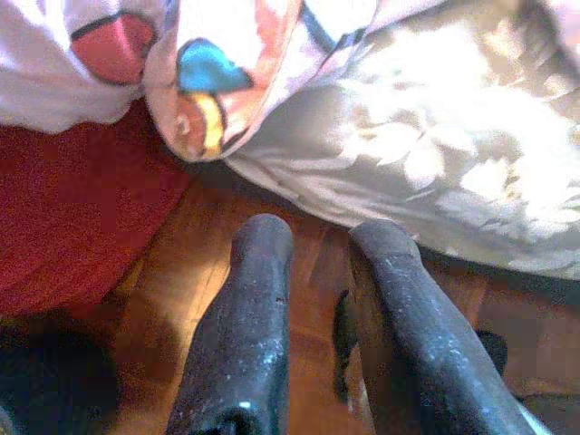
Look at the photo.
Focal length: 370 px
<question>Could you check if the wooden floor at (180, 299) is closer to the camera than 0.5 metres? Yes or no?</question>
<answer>no</answer>
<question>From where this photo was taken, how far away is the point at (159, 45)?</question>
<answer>24.4 centimetres</answer>
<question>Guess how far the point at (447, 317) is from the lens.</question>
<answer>6.1 centimetres</answer>
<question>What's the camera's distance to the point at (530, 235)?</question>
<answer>31.3 centimetres</answer>
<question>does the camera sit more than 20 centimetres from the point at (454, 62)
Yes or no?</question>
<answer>yes</answer>
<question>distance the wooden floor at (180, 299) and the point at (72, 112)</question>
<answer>51.9 centimetres</answer>
